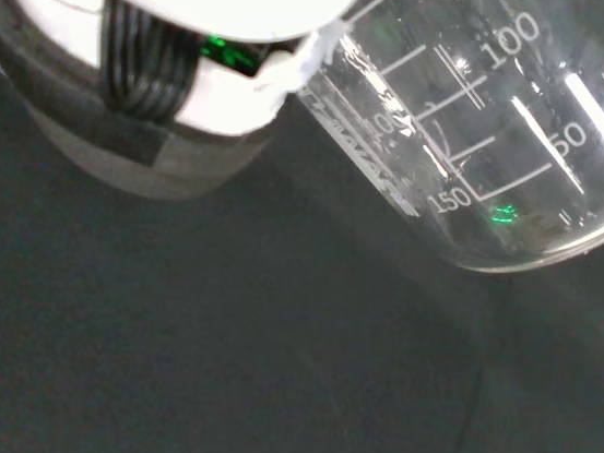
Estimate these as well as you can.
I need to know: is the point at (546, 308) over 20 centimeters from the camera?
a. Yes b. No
a
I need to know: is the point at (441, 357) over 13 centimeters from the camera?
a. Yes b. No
a
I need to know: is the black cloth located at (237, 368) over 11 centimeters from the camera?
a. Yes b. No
a
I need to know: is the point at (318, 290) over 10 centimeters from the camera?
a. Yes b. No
a
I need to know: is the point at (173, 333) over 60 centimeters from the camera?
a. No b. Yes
a
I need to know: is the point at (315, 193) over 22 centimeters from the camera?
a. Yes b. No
a
